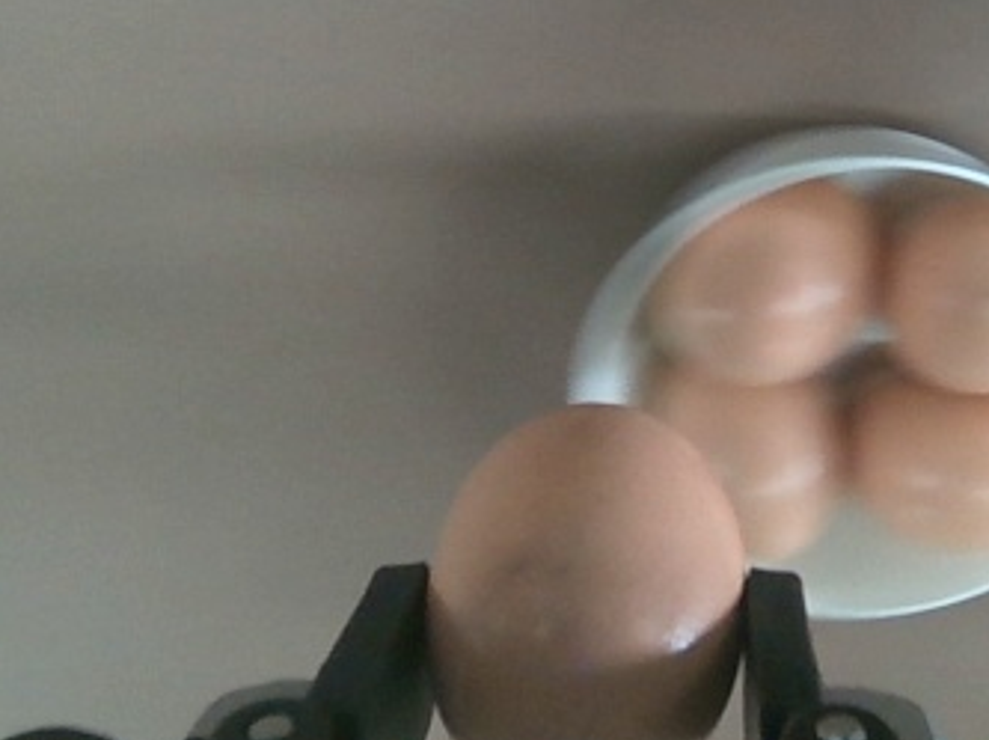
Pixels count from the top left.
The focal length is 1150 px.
(1) depth of the top egg at <764, 295>
Solution: 21.7 centimeters
(2) How wide should I open the fingers to get around the top egg at <764, 295>?
Solution: 4.7 centimeters
